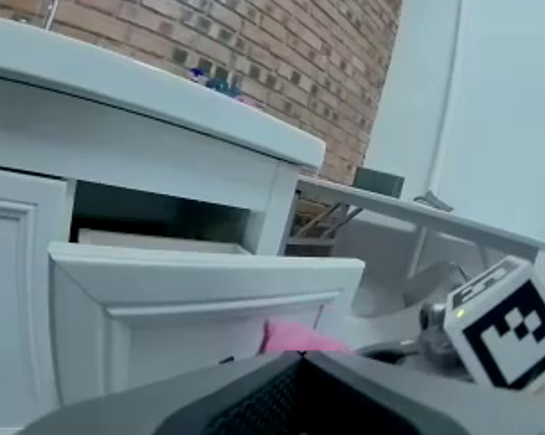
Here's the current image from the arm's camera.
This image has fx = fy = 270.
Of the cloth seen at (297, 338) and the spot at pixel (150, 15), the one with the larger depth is the spot at pixel (150, 15).
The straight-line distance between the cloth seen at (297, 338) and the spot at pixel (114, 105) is 0.309 m.
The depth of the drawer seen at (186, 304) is 0.180 m.
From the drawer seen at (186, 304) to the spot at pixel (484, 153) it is 1.228 m.
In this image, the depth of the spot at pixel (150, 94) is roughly 0.273 m.
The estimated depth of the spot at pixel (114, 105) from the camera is 0.277 m.
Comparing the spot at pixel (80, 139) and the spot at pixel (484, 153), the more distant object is the spot at pixel (484, 153).
